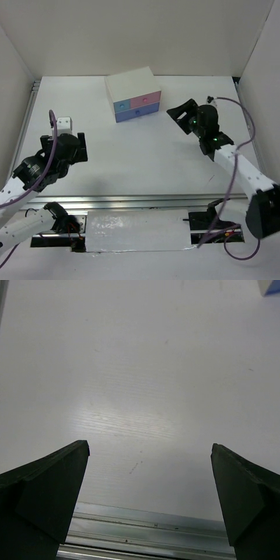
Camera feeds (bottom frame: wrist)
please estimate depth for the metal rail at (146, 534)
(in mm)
347 mm.
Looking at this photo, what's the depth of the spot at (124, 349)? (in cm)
37.8 cm.
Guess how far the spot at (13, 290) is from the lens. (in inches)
16.3 in.
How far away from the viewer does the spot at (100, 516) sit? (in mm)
358 mm.
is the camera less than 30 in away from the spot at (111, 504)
Yes.
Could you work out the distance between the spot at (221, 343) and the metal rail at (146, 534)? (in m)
0.322 m.
